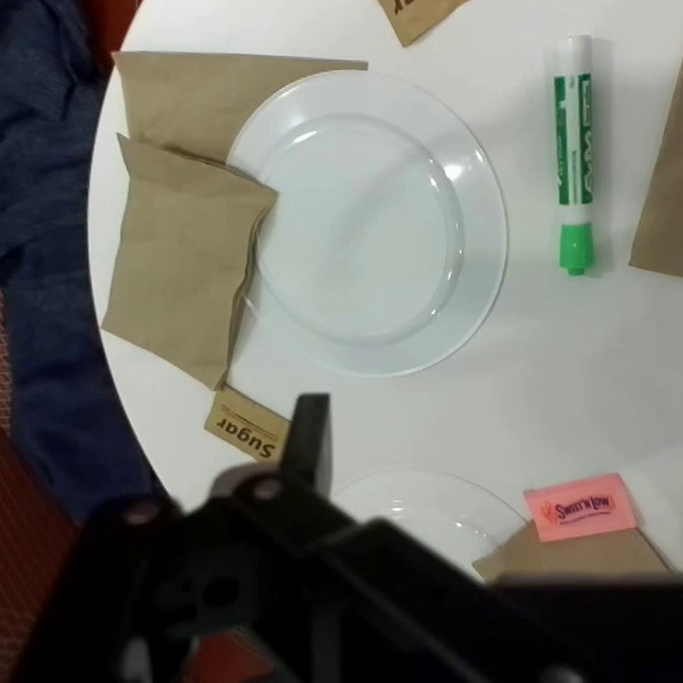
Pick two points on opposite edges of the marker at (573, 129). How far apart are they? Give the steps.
Physical size: about 11.8 cm
Opposite edges: (570, 39), (579, 275)
Size in the image = sqrt((579 - 570)^2 + (275 - 39)^2) = 236 px
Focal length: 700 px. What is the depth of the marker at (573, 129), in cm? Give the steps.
Distance from the camera = focal length * physical size / size in the image = 700 * 11.8 / 236 = 35.0 cm
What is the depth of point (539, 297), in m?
0.40
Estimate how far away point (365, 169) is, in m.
0.41
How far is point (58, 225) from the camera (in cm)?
80.8
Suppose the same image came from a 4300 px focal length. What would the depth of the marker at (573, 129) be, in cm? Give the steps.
Distance from the camera = focal length * physical size / size in the image = 4300 * 11.8 / 236 = 215.0 cm
